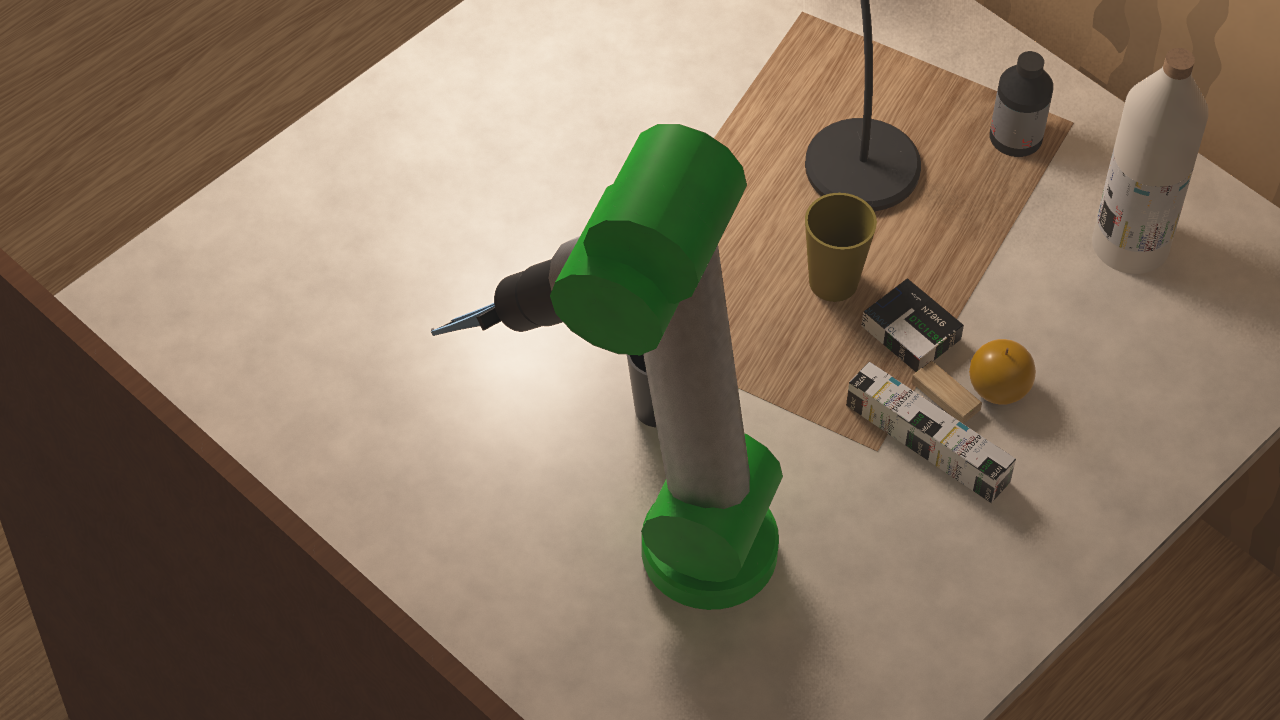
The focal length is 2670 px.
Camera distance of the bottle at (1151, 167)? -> 2.84 m
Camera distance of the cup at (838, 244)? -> 2.96 m
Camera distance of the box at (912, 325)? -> 2.91 m
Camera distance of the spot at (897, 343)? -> 2.90 m
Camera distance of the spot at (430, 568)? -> 2.75 m
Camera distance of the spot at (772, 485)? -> 2.69 m
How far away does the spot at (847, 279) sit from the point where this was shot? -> 2.92 m
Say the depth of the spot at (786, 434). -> 2.86 m
